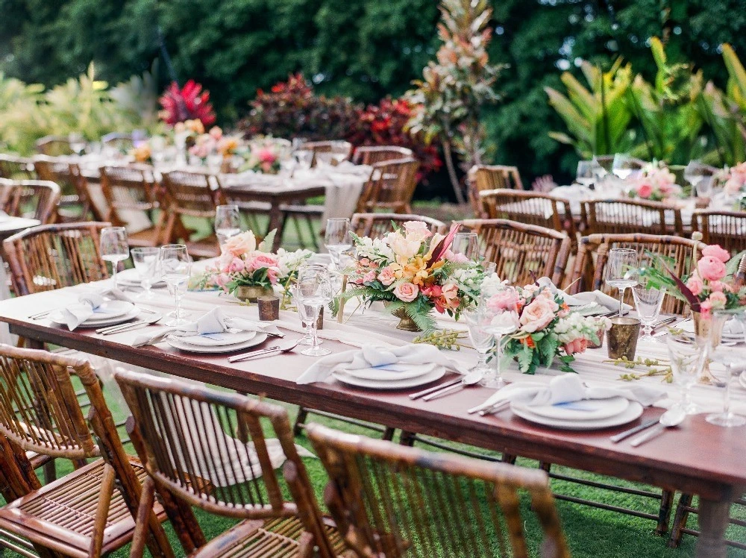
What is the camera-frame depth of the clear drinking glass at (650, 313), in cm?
215.0
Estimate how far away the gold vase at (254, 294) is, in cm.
262.1
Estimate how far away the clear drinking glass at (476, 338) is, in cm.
188.7
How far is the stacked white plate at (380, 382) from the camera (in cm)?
189.5
